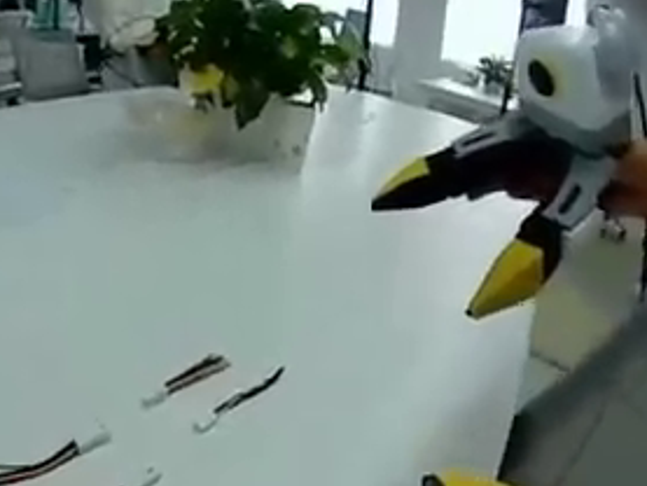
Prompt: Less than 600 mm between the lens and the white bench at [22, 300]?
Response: Yes

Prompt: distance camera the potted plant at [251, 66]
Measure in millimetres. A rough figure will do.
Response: 776 mm

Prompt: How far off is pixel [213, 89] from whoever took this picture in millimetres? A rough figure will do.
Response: 832 mm

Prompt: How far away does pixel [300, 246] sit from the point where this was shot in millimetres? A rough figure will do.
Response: 597 mm

